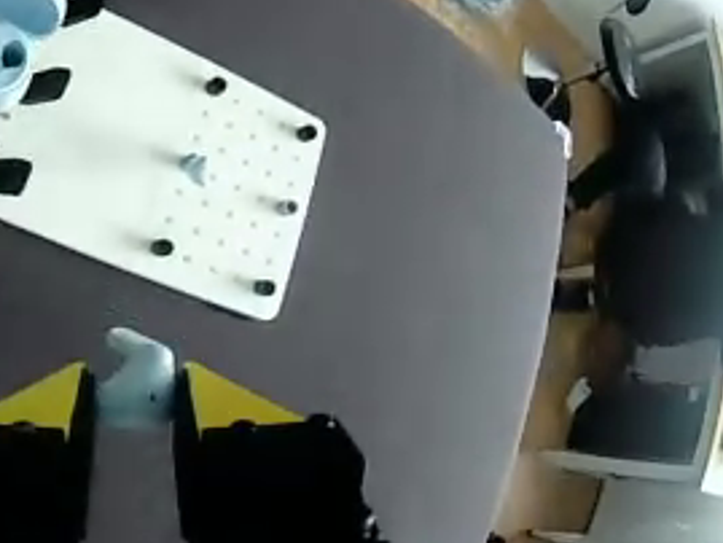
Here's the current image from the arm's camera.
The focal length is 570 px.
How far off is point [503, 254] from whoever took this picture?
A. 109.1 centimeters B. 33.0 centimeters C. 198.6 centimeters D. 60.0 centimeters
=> D. 60.0 centimeters
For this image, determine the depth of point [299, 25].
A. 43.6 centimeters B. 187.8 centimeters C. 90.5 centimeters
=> A. 43.6 centimeters
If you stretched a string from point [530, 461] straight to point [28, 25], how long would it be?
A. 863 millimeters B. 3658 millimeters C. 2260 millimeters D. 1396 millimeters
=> C. 2260 millimeters
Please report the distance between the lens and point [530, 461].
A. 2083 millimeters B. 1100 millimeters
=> A. 2083 millimeters
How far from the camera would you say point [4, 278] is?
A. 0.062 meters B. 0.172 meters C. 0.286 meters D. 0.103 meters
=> C. 0.286 meters
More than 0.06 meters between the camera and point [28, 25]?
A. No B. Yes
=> B. Yes
